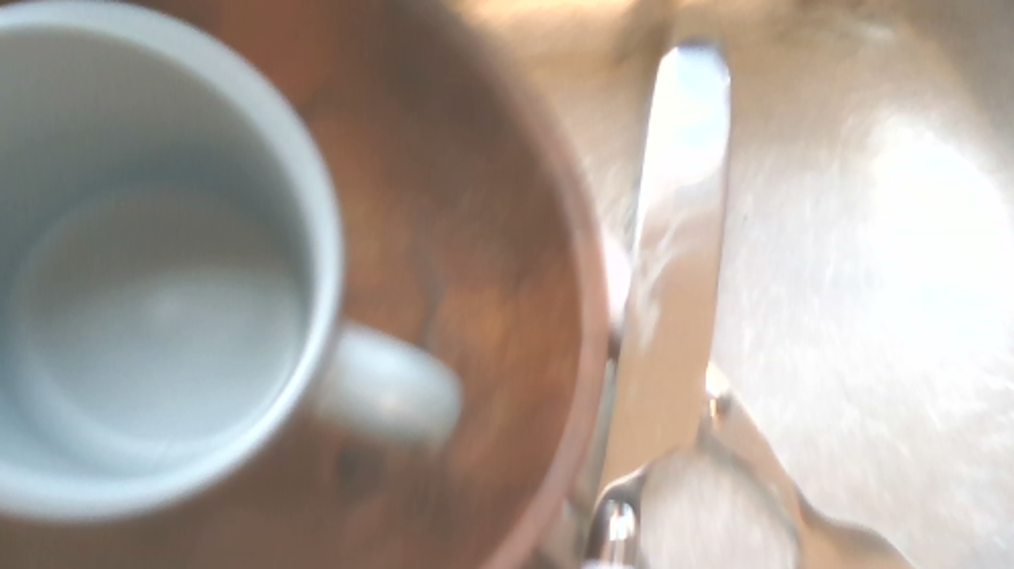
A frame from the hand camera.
A robot computes the horizontal offset from the mug to the silver blade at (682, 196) in image pixels, with x increasing rightward. Is that offset negative or positive?
Positive
Is the silver blade the wrong answer to 'which is more to the right in this image, the silver blade or the mug?'
No
